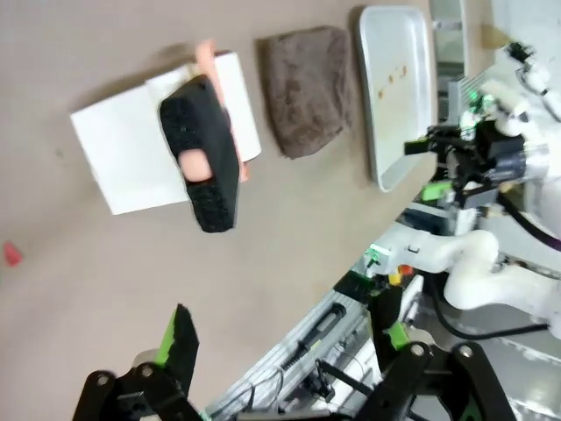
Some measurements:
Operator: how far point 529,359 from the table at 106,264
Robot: 361.5 cm.
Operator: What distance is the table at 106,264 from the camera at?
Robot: 27.3 cm.
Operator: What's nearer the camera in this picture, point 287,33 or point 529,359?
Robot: Point 287,33.
